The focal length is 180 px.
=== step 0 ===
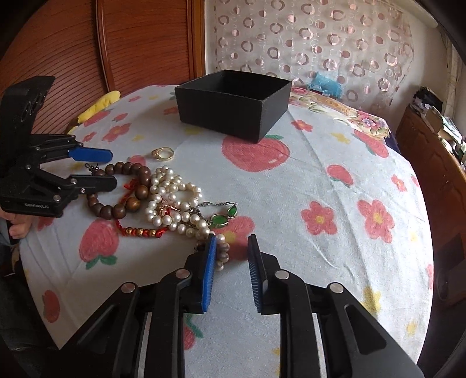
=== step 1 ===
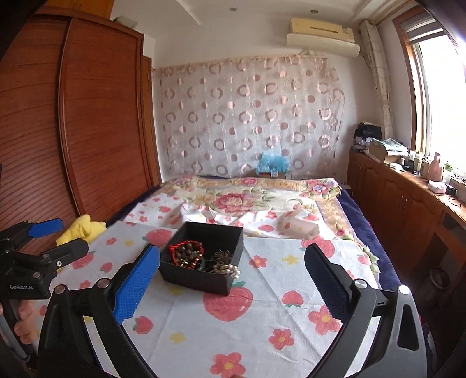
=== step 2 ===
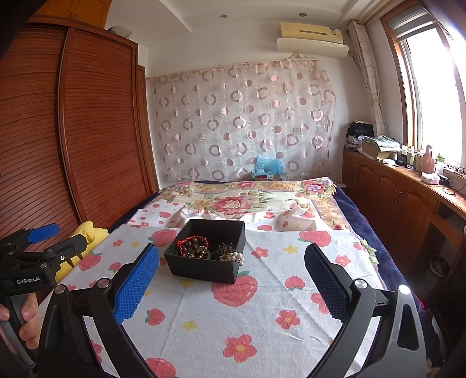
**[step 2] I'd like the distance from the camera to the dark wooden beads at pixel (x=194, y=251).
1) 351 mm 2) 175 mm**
1) 351 mm

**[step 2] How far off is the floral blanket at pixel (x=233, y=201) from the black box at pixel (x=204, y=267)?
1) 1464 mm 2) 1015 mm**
2) 1015 mm

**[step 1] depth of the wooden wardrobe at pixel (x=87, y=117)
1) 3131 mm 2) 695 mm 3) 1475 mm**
2) 695 mm

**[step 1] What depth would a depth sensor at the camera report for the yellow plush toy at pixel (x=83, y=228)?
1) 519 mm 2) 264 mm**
1) 519 mm

